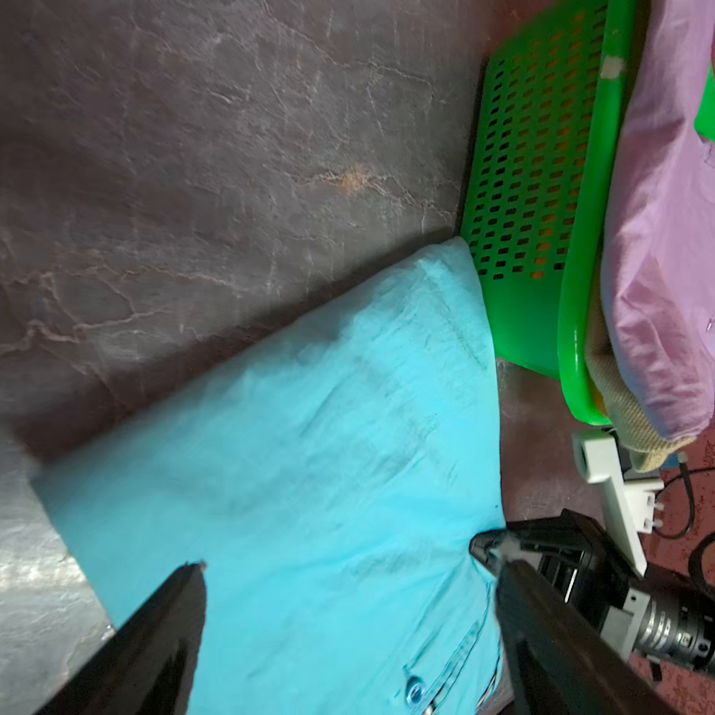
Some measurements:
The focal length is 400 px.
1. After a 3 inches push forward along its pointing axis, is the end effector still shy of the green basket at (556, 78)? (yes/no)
Yes.
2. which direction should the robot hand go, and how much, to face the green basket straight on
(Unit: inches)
4.4 inches right; 4.5 inches up.
